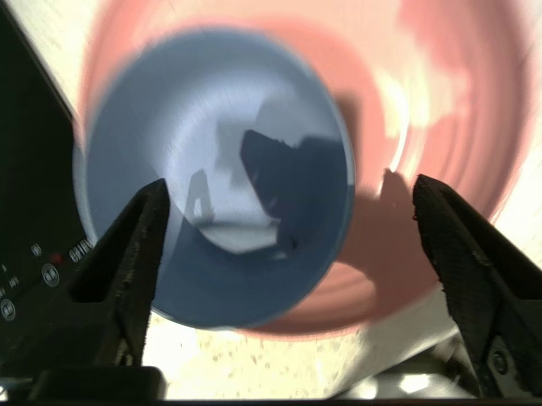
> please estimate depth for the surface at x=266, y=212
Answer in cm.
about 16.5 centimetres
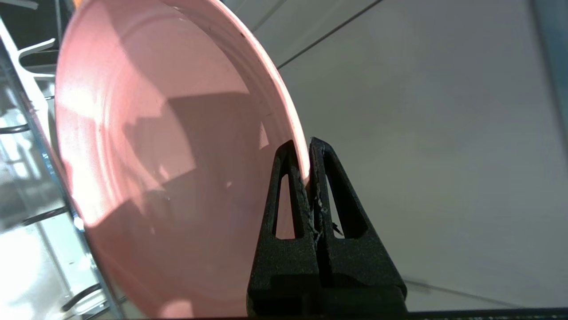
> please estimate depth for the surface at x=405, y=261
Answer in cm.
about 37.1 centimetres
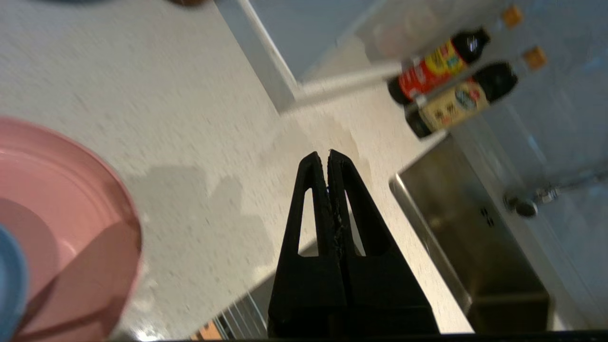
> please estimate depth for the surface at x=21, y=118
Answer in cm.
about 25.2 centimetres
